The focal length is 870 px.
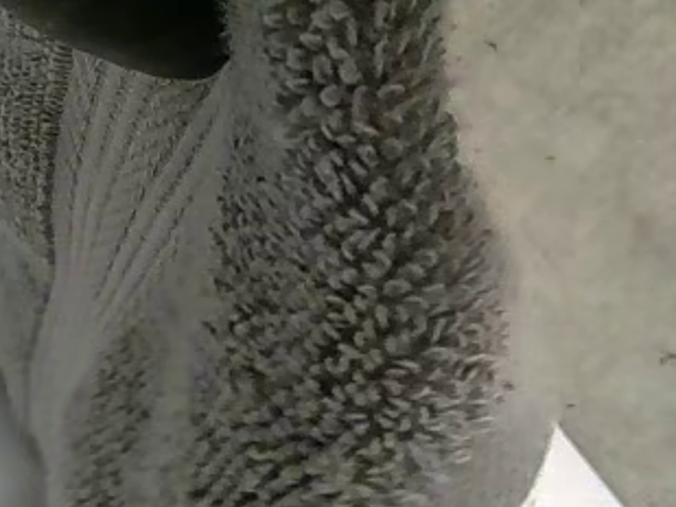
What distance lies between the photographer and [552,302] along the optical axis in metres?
0.719

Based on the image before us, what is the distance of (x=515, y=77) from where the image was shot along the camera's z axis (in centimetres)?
70.6

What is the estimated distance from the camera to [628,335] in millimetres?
697

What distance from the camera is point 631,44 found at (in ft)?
2.174

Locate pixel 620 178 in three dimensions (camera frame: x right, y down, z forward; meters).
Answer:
(0.220, -0.060, 0.682)

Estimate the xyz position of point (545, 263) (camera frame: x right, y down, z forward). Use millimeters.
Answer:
(169, 7, 717)

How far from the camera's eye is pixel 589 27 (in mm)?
675

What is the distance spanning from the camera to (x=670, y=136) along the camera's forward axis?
26.03 inches

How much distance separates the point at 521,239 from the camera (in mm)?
725

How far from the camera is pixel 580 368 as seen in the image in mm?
717

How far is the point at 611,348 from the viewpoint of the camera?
0.704 metres
